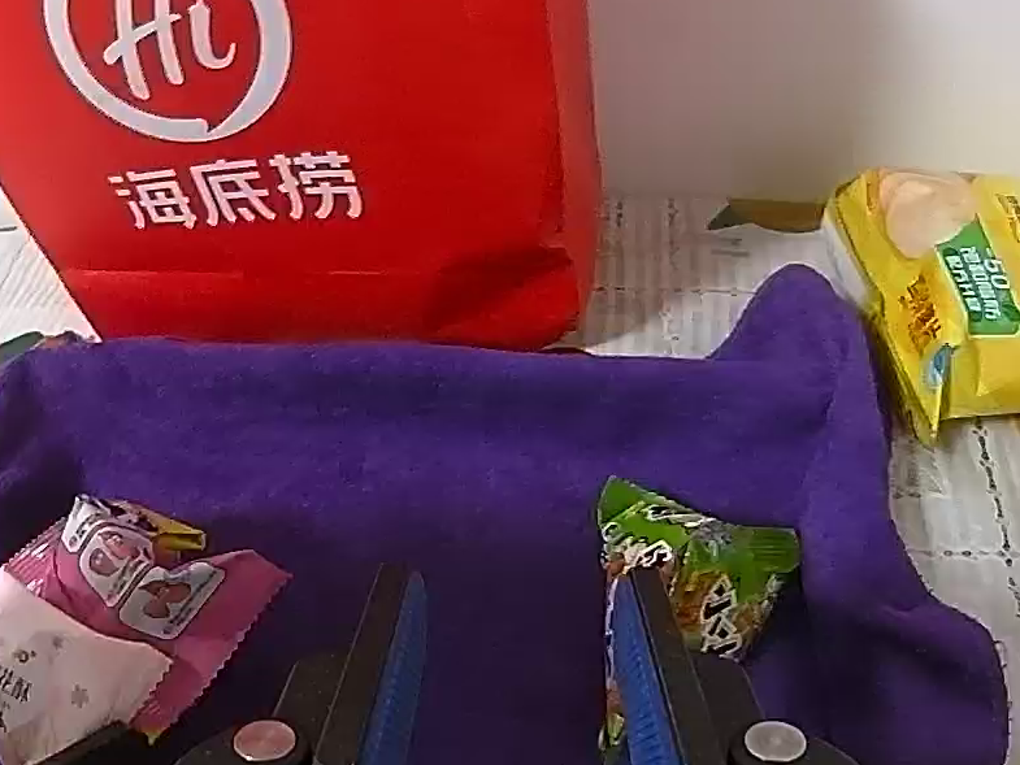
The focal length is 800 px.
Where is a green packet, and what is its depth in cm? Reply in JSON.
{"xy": [723, 570], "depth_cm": 19.0}
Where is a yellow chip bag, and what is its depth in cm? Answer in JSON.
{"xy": [1005, 283], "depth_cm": 24.3}
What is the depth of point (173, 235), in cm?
27.1
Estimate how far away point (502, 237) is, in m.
0.26
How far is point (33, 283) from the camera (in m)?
0.39
